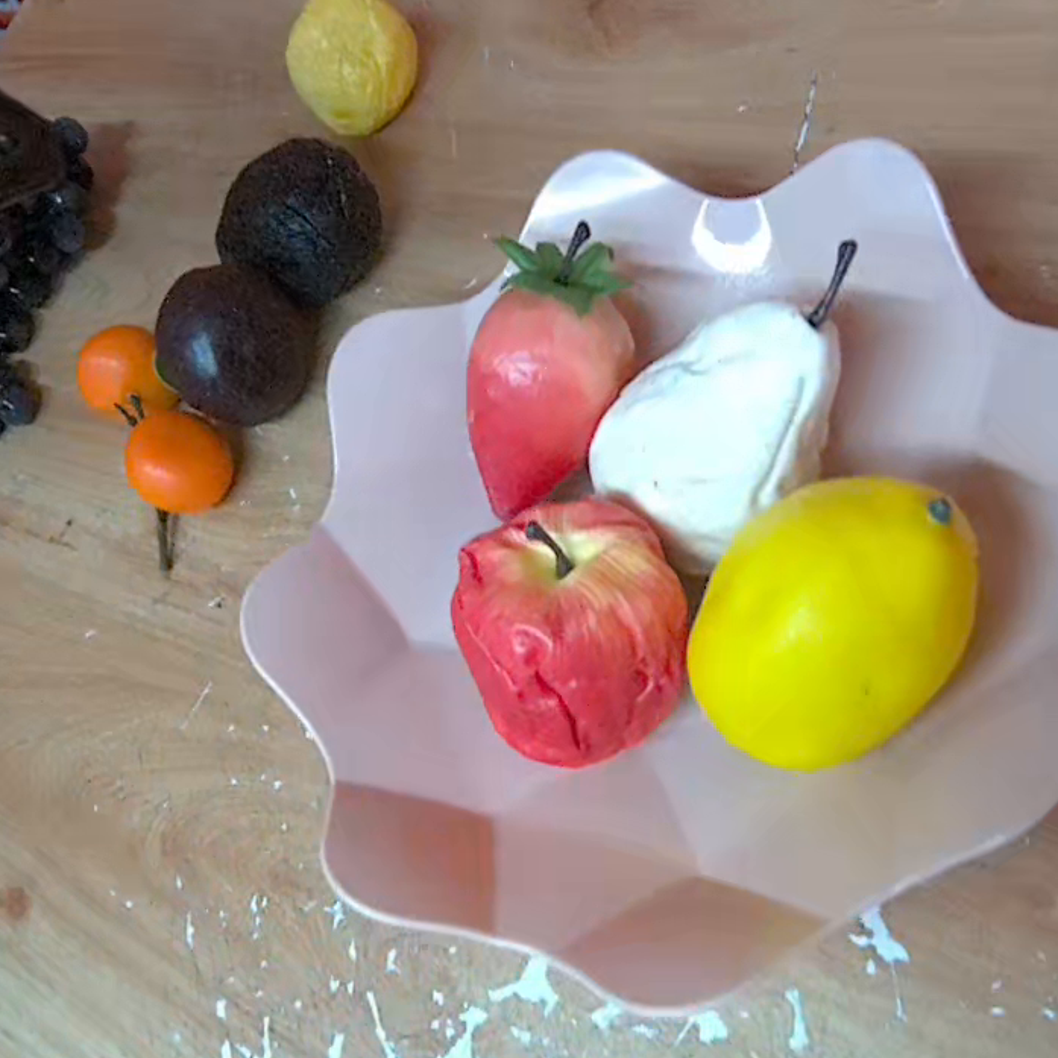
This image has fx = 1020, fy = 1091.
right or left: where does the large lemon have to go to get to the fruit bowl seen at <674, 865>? left
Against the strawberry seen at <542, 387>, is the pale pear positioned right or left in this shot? right
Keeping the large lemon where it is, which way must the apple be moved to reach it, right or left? right
